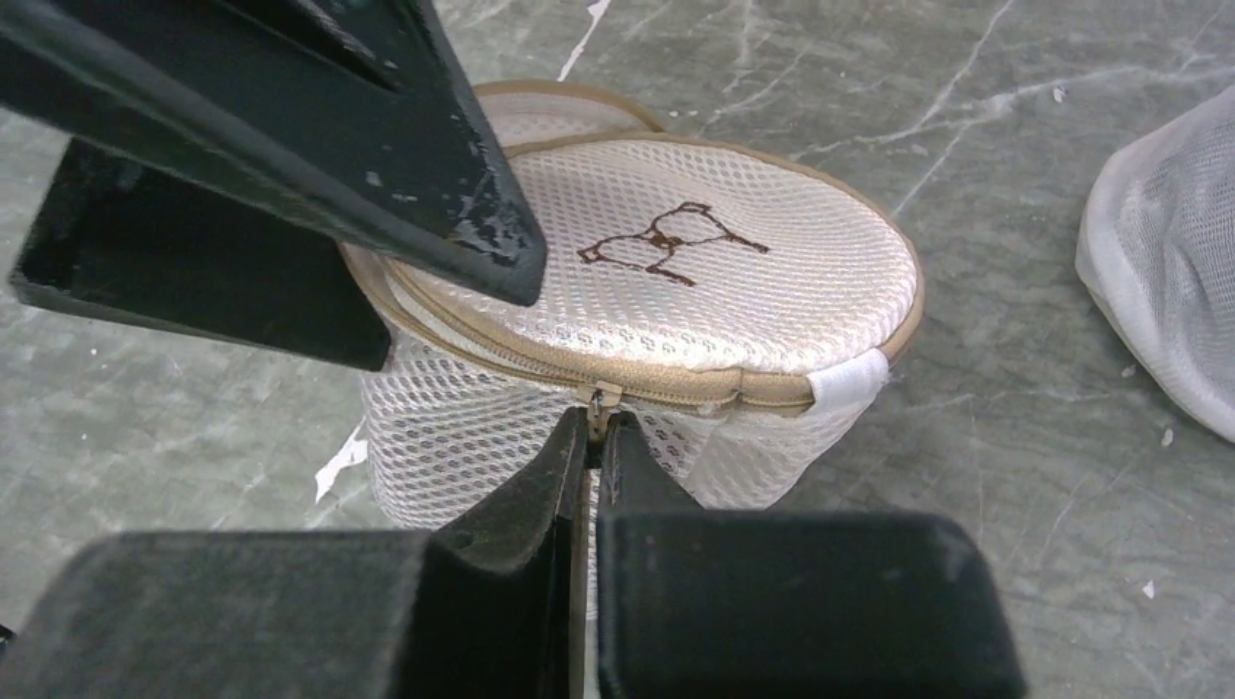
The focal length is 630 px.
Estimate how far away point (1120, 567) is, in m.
0.258
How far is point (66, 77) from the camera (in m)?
0.061
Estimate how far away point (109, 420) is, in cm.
30.5
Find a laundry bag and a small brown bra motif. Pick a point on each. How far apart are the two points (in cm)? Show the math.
Laundry bag: pixel (723, 316), depth ≈ 14.8 cm
Small brown bra motif: pixel (641, 251), depth ≈ 15.5 cm
Offset in the image plane ≈ 2.5 cm
Depth offset = 15.5 - 14.8 = 0.7 cm
Distance = sqrt(offset in the image plane^2 + depth offset^2) = sqrt(2.5^2 + 0.7^2) = 2.6 cm
